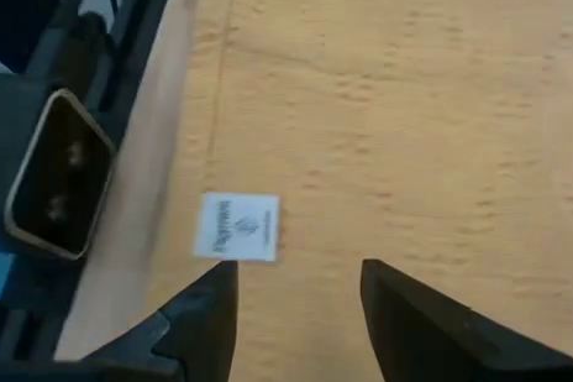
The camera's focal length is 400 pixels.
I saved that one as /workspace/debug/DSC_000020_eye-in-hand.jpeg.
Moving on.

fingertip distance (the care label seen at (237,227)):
4.8 centimeters.
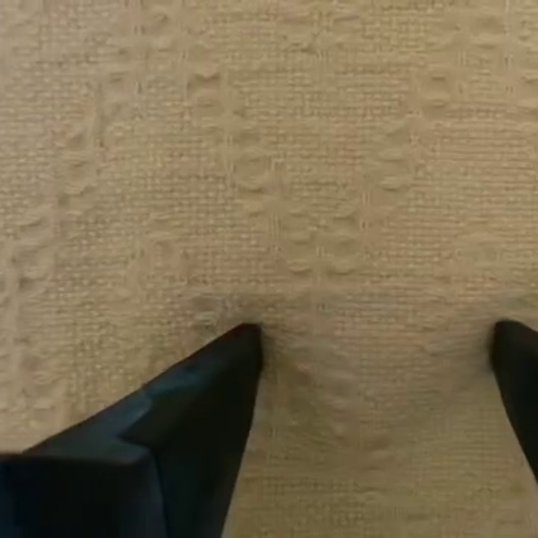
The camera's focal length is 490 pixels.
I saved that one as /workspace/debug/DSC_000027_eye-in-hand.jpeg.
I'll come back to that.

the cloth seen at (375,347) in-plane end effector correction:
Left by 0.1 centimeters, then up by 0.4 centimeters.
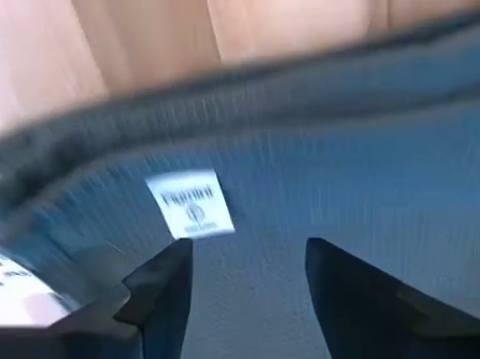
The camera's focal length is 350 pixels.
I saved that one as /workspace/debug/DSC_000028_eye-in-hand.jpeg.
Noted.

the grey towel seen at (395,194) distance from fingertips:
6.5 centimeters.
